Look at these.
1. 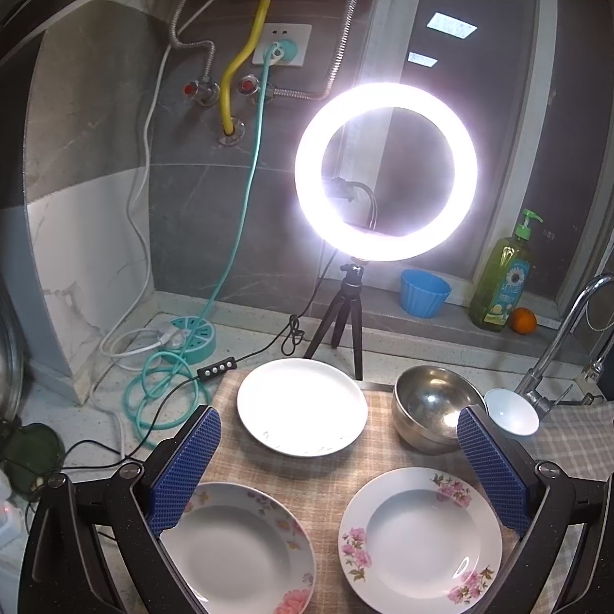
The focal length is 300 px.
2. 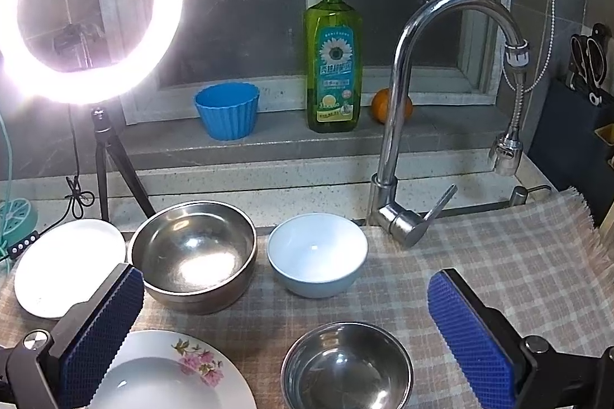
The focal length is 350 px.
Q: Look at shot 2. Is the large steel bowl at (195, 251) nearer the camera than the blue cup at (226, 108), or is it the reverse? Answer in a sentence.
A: Of the large steel bowl at (195, 251) and the blue cup at (226, 108), the lower depth value goes to the large steel bowl.
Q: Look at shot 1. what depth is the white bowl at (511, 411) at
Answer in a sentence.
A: The depth at the white bowl at (511, 411) is 42.3 cm.
